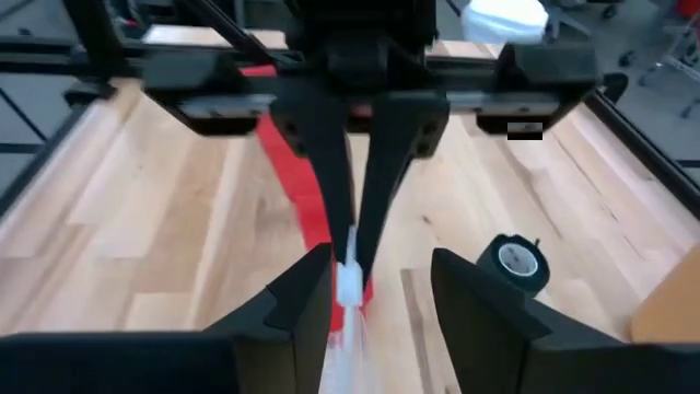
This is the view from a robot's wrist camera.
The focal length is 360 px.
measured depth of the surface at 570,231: 15 in
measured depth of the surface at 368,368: 10 in
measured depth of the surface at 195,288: 12 in
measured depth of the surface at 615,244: 14 in
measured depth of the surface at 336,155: 6 in
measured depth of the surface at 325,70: 6 in
